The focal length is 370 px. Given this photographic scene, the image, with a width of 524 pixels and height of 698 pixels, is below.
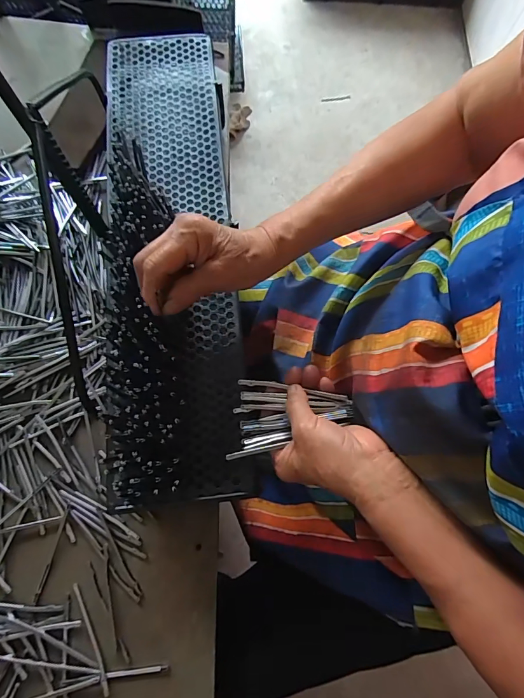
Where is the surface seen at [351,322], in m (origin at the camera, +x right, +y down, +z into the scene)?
(0.096, -0.028, 0.398)

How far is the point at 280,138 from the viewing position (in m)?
1.235

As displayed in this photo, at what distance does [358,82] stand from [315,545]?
4.835 feet

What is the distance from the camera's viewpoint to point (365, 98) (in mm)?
1280

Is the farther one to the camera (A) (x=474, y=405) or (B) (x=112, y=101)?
(B) (x=112, y=101)

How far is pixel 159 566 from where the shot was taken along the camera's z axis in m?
0.404

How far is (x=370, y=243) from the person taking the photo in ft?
1.520

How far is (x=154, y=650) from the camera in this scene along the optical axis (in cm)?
38.5

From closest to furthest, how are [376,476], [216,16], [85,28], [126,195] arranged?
[376,476]
[126,195]
[85,28]
[216,16]

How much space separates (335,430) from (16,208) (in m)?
0.512

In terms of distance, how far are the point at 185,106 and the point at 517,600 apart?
0.607 m

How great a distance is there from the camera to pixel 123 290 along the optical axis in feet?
1.211

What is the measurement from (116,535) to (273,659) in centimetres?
24.4

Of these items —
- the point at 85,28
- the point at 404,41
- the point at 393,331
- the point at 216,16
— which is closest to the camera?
the point at 393,331

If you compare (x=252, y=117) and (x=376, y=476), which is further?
(x=252, y=117)

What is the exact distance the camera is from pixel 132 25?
60.7cm

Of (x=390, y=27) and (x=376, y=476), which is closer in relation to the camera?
(x=376, y=476)

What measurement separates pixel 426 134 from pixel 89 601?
56.0 cm

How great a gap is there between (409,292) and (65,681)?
0.501 meters

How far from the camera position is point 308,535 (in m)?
0.434

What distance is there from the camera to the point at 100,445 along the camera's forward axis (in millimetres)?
443

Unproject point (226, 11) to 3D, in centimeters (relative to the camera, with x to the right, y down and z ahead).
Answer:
(-7.4, -69.7, 77.0)

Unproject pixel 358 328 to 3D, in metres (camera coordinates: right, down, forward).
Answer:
(0.096, -0.020, 0.369)
